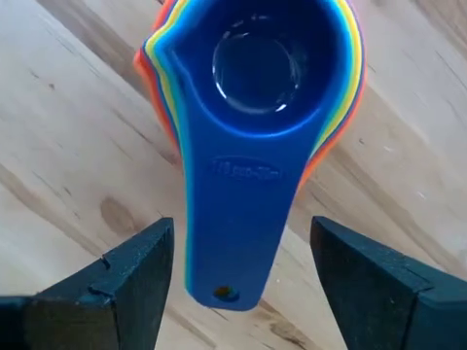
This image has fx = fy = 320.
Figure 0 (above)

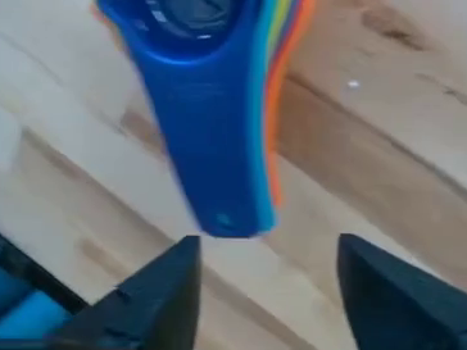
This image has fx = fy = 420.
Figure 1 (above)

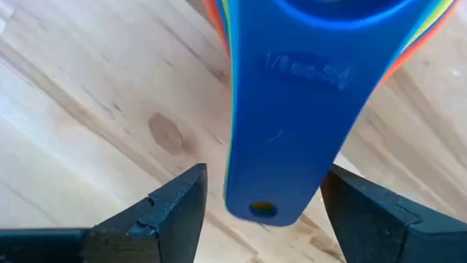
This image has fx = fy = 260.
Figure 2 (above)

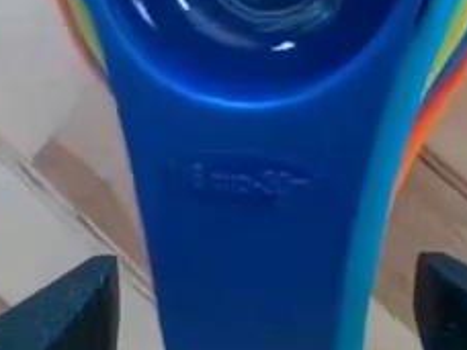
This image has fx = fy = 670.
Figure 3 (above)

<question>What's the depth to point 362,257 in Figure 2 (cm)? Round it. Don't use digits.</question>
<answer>Eight centimetres</answer>
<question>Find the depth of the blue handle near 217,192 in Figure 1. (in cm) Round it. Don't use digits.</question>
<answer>Seventeen centimetres</answer>
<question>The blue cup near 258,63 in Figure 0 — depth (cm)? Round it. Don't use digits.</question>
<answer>Twelve centimetres</answer>
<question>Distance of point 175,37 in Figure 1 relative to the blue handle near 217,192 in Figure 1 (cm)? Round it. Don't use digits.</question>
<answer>Six centimetres</answer>
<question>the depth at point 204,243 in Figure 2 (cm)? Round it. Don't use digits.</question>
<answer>Nineteen centimetres</answer>
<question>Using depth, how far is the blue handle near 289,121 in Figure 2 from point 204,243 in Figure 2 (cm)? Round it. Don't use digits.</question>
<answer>Fourteen centimetres</answer>
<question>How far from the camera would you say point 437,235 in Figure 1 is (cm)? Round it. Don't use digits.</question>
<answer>Twenty-one centimetres</answer>
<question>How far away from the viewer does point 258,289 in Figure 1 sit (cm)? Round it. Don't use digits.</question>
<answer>Twenty-six centimetres</answer>
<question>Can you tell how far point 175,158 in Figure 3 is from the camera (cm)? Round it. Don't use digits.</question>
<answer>Eleven centimetres</answer>
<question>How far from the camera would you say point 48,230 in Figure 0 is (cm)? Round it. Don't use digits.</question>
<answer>Nineteen centimetres</answer>
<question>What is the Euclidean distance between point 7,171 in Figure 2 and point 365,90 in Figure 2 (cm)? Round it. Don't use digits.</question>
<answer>Twenty-three centimetres</answer>
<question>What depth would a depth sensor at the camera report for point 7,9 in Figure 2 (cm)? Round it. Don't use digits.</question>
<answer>Fifteen centimetres</answer>
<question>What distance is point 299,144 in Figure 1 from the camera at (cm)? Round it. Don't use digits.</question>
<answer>Twenty-two centimetres</answer>
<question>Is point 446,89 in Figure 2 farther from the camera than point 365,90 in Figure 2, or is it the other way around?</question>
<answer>Point 446,89 in Figure 2</answer>
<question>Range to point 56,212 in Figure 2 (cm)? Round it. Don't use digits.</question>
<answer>Nineteen centimetres</answer>
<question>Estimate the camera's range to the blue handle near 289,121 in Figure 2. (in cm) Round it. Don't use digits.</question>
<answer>Eight centimetres</answer>
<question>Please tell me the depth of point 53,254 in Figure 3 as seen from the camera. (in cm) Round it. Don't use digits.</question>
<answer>Twenty-one centimetres</answer>
